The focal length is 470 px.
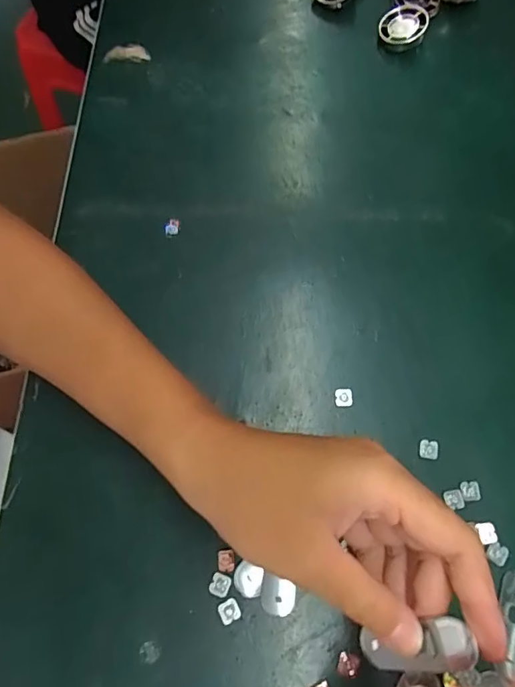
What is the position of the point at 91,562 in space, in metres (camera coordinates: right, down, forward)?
(-0.088, 0.116, 0.259)

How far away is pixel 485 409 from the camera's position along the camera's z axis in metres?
0.286

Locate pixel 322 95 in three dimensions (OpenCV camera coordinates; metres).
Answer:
(0.053, -0.200, 0.370)

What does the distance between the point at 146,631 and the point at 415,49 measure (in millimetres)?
449

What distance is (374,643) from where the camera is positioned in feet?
0.679

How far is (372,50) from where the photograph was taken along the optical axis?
0.384 m

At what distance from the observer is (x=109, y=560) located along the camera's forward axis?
25.9cm

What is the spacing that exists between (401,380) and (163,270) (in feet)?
0.561

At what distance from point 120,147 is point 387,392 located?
0.864 feet

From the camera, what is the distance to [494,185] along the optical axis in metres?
0.331

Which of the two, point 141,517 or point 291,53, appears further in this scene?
point 291,53

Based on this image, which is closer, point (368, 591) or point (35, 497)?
point (368, 591)

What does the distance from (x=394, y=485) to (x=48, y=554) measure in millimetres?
191

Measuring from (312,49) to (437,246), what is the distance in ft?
0.685

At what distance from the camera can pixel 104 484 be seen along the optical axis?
0.267 m

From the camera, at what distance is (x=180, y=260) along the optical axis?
32.0 centimetres

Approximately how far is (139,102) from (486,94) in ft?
0.898

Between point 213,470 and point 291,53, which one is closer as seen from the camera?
point 213,470

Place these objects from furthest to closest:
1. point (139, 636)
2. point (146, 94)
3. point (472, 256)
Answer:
point (146, 94), point (472, 256), point (139, 636)

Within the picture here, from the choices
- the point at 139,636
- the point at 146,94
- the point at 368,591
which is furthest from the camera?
the point at 146,94

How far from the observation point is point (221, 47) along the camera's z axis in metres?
0.396

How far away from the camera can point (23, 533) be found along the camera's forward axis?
0.264 m

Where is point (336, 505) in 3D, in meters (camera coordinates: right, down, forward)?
(0.031, 0.063, 0.186)
